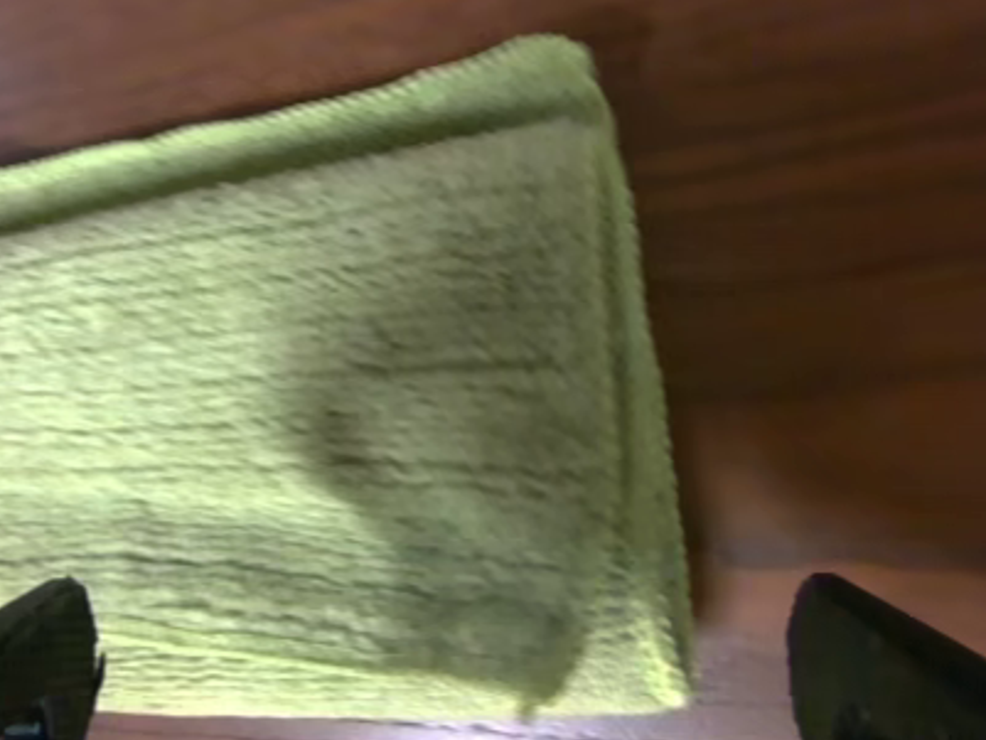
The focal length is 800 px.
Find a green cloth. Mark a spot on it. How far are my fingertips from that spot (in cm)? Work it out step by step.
Where the fingertips would meet: at (428, 641), depth ≈ 9.5 cm
Green cloth: at (222, 367), depth ≈ 13.1 cm
Forward = object depth - fingertip depth = 13.1 - 9.5 = 3.6 cm
Right of the fingertips ≈ -3.4 cm
Down from the fingertips ≈ -3.2 cm
Distance = √(forward² + right² + down²) = √(3.6² + (-3.4)² + (-3.2)²) = 5.9 cm
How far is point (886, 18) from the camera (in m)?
0.117
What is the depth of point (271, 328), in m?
0.128
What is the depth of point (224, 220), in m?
0.132
